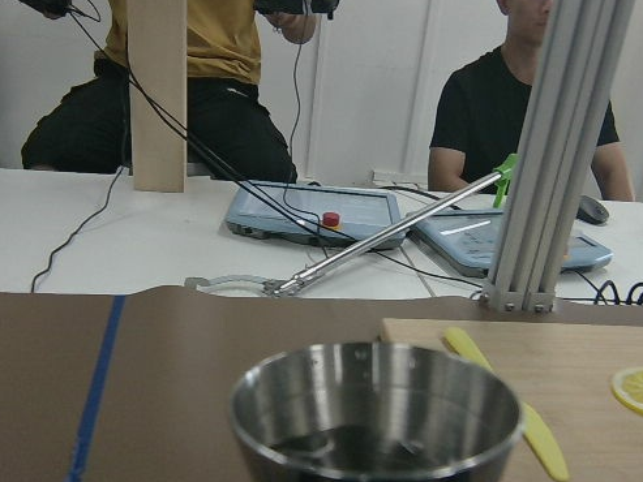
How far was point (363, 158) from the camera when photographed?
2.573 metres

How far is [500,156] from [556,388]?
1.241 metres

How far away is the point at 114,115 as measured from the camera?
1318 millimetres

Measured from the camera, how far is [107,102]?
52.68 inches

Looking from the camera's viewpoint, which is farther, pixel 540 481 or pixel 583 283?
pixel 583 283

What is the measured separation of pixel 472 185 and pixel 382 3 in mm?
1447

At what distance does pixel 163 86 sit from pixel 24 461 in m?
0.825

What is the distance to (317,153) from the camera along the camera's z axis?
2.532 metres

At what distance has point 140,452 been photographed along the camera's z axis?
1.272 feet

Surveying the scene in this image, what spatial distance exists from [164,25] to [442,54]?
5.397ft

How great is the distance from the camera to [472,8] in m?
2.413

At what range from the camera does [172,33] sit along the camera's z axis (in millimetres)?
1047

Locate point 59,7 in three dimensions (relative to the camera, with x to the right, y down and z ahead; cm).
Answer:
(-52.0, -46.4, 120.7)

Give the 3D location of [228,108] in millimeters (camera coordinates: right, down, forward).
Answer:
(-219, -312, 1438)

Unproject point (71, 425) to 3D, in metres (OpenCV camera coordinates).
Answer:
(-0.169, 0.125, 0.403)

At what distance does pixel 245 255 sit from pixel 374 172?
175.0 cm

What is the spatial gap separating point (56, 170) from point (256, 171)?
16.10 inches

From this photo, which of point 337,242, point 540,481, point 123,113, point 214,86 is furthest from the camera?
point 214,86

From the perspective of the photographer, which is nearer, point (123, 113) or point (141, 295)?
point (141, 295)

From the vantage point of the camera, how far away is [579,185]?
0.572 m

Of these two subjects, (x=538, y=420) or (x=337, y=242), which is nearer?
(x=538, y=420)

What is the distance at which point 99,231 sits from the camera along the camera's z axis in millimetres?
949

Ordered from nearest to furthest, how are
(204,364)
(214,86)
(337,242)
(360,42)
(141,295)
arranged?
(204,364) → (141,295) → (337,242) → (214,86) → (360,42)
